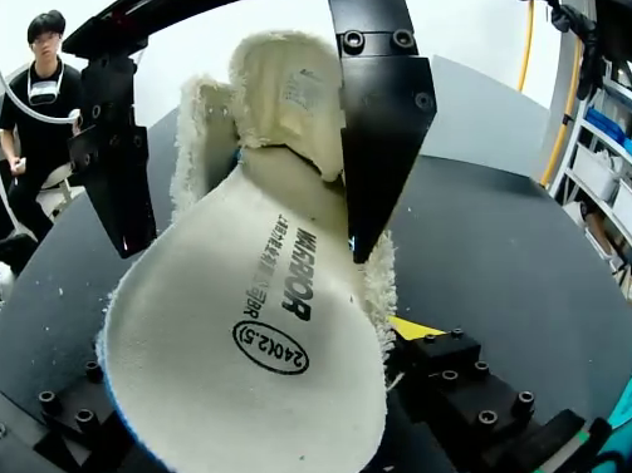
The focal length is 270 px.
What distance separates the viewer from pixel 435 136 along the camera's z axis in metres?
0.32

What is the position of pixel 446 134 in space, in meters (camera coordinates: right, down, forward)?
(0.185, -0.138, 0.318)

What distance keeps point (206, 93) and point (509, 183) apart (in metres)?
0.42

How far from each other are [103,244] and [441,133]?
1.297 ft

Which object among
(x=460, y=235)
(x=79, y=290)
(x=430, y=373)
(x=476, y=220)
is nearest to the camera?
(x=430, y=373)

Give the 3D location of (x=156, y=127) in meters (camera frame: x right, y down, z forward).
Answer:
(-0.247, -0.171, 0.335)

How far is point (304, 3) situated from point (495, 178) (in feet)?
3.45

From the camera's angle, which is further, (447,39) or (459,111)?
(447,39)

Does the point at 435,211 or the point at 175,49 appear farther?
the point at 175,49

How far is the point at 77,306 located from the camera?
10.4cm

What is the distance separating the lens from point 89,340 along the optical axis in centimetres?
9.2

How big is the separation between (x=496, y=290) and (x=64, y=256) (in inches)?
12.48

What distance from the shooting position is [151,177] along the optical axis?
21.7 cm

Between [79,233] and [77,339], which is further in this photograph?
[79,233]

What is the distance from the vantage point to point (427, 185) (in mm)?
267

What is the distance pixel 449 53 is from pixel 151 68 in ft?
4.76

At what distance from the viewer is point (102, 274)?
0.412 feet

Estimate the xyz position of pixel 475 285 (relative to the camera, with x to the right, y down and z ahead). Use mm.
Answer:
(114, 35, 162)

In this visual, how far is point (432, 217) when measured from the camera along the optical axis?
218 millimetres

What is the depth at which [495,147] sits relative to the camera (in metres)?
0.34

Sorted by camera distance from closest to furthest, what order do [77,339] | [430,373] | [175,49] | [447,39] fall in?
[430,373] → [77,339] → [447,39] → [175,49]

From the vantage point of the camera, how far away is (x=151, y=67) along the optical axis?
989mm

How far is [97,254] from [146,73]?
145.7 cm
